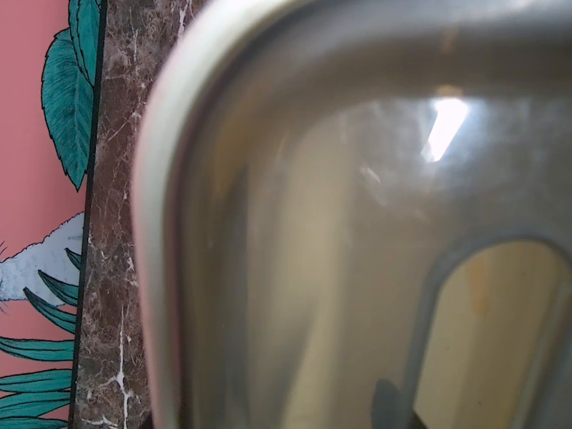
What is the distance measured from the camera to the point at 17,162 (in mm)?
464

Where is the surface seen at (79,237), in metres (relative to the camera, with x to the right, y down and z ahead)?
(-0.345, 0.035, 0.563)

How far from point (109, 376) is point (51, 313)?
129mm

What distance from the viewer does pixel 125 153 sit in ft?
1.698

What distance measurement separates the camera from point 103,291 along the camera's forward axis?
1.735 ft

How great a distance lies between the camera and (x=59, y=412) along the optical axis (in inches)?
21.99

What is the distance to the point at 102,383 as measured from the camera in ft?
1.735

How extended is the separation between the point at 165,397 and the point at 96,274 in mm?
518

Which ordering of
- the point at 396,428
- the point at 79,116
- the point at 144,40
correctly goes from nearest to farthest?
the point at 396,428 → the point at 144,40 → the point at 79,116

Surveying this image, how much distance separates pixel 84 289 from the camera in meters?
0.543

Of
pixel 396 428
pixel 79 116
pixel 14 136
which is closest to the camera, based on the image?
pixel 396 428

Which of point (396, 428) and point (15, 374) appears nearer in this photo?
point (396, 428)

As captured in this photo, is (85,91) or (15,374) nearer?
(15,374)

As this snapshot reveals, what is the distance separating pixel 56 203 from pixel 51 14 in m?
0.262

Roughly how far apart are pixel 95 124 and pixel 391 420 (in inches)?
24.00

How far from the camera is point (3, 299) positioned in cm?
46.3

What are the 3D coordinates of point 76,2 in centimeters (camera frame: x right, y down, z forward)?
(-33.3, -31.4, 52.3)

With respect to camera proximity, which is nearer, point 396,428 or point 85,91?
point 396,428

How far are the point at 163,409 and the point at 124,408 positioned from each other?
21.12 inches

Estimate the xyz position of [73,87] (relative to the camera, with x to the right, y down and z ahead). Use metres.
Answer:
(-0.340, -0.191, 0.533)

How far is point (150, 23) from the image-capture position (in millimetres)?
507

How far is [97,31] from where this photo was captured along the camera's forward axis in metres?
0.561

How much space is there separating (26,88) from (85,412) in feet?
1.519
